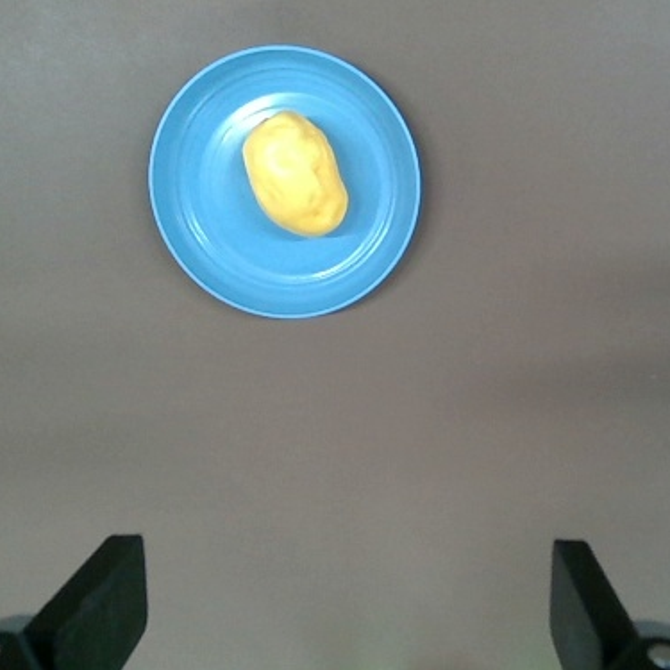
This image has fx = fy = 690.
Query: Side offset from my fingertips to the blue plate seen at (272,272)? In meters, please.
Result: left: 0.085 meters
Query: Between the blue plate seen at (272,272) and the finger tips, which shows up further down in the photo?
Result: the finger tips
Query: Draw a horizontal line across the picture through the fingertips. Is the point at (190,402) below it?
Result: no
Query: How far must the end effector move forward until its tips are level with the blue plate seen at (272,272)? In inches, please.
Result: 15.0 inches
